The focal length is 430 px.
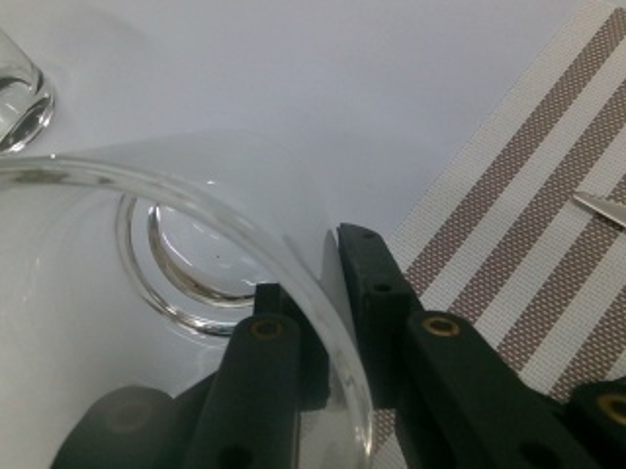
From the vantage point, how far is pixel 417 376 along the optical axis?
6.7 centimetres

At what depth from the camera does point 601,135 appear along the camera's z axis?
194 millimetres

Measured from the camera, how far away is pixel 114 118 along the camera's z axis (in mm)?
241

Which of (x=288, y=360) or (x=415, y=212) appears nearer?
(x=288, y=360)

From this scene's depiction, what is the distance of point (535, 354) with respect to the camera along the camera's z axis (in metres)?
0.168

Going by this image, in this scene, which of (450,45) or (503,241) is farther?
(450,45)

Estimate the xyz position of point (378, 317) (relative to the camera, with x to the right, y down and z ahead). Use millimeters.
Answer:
(12, 15, 77)

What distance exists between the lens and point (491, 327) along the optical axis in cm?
17.3

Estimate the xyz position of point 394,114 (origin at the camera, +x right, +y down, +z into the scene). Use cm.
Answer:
(4.0, -6.0, 21.3)

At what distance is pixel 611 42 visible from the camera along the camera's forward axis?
0.209m

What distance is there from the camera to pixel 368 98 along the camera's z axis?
0.718ft

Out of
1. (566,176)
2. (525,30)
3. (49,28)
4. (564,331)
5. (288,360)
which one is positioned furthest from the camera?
(49,28)

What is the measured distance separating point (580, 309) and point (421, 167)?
0.087 meters

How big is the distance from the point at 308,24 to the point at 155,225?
5.93 inches

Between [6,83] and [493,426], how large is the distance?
317 mm

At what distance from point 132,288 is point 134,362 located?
0.092ft

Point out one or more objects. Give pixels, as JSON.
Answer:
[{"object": "glass", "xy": [71, 294]}]

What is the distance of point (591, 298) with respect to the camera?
0.564ft
